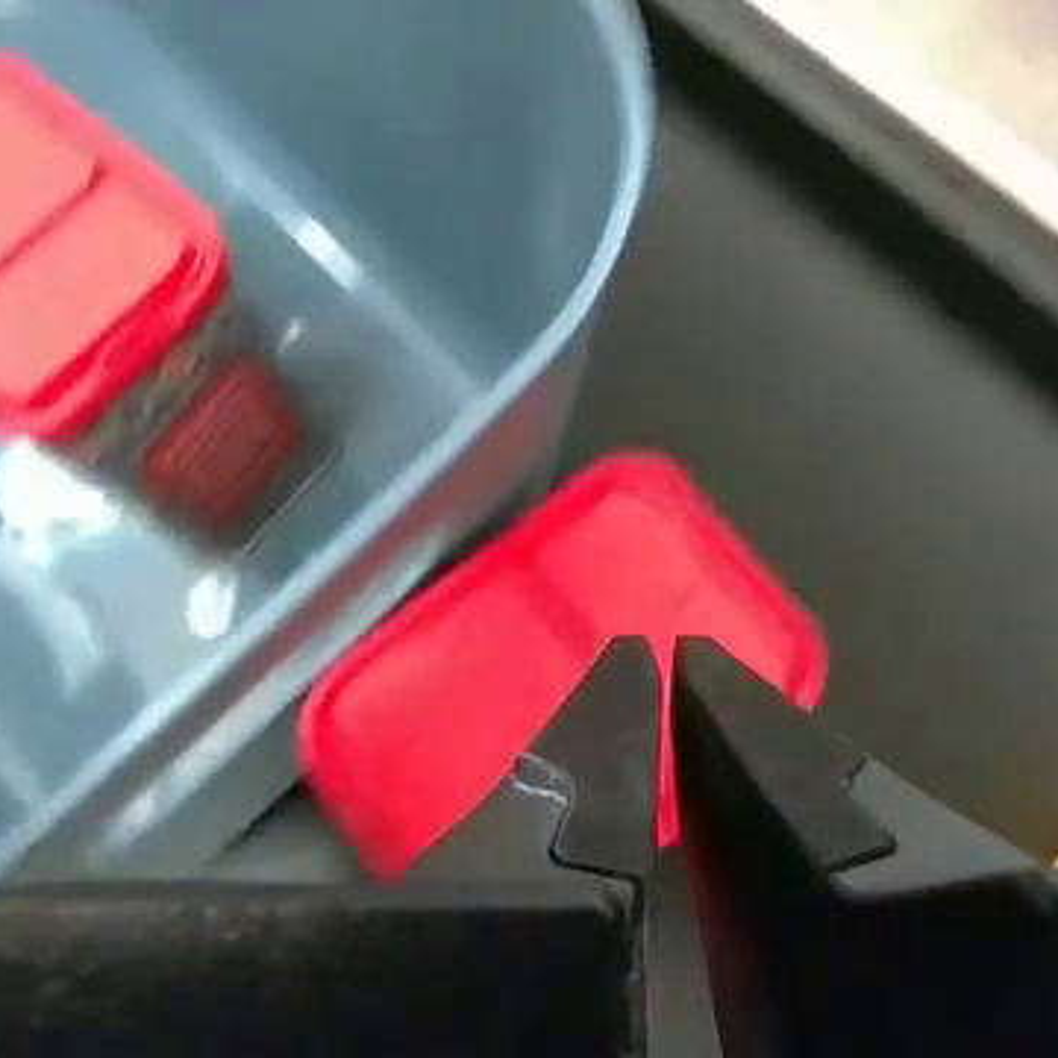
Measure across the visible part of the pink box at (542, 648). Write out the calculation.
True size ~ 6.8 cm
Edges: (300, 748), (762, 559)
Size in pixels = sqrt((762 - 300)**2 + (748 - 559)**2) = 499 px
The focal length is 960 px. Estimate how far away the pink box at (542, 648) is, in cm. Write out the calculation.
Depth = focal length * true size / size in pixels = 960 * 6.8 / 499 = 13.1 cm
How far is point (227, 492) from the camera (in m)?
0.201
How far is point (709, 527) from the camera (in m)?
0.136
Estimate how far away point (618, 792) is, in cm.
6.8
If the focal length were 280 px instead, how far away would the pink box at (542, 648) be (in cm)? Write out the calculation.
Depth = focal length * true size / size in pixels = 280 * 6.8 / 499 = 3.8 cm
